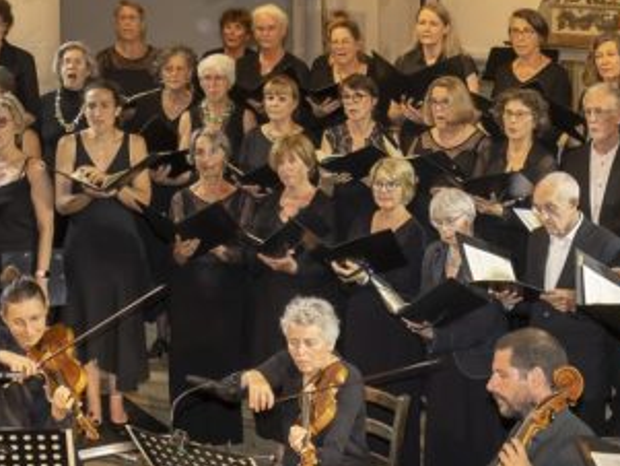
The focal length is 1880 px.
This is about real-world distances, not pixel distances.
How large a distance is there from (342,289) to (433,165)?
697mm

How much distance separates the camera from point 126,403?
784cm

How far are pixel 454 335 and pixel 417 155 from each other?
1.44 metres

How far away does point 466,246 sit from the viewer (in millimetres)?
7104

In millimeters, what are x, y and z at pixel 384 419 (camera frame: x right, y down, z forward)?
(304, 764, 7664)

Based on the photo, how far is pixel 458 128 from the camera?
8.65m

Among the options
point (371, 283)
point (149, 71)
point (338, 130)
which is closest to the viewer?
point (371, 283)

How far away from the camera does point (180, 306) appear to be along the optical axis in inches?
339

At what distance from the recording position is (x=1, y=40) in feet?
33.8

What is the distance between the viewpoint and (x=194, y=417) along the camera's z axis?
28.0 feet

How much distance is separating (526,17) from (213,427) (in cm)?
329

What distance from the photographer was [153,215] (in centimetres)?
796

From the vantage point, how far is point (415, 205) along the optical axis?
833 cm

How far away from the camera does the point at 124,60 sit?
36.8ft

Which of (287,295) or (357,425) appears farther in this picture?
(287,295)

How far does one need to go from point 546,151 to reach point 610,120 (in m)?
0.44

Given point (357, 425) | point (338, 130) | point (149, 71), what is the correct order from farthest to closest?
point (149, 71) → point (338, 130) → point (357, 425)

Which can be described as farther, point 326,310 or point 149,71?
point 149,71

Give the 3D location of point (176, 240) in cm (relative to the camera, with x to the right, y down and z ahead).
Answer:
(-59, 3, 825)

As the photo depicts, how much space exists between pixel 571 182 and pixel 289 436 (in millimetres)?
1701

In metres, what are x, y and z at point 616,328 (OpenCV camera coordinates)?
(1.05, 0.33, 6.38)

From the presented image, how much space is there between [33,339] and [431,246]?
1791 mm

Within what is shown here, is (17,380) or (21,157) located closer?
(17,380)
